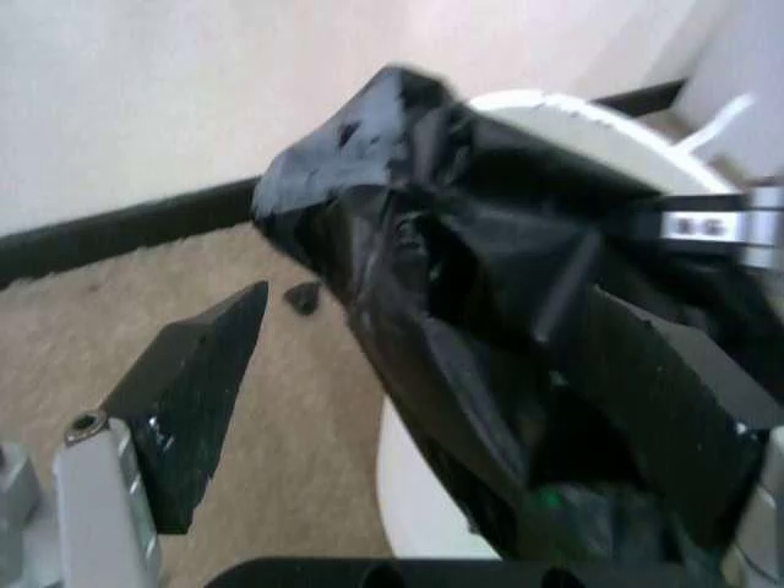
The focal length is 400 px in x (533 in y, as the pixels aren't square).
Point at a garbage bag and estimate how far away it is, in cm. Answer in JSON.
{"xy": [453, 227], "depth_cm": 19.3}
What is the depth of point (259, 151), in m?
0.508
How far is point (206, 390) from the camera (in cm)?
9.2
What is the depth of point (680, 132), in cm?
87.7
